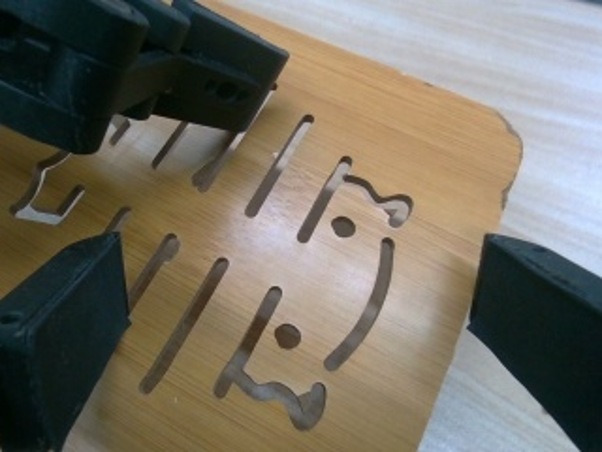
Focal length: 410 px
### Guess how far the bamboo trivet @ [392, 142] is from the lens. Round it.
approximately 11 cm

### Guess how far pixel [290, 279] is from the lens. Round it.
approximately 9 cm

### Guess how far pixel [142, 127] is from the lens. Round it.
approximately 11 cm

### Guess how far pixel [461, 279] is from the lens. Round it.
approximately 10 cm

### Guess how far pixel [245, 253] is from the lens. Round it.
approximately 10 cm

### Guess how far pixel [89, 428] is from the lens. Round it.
approximately 8 cm

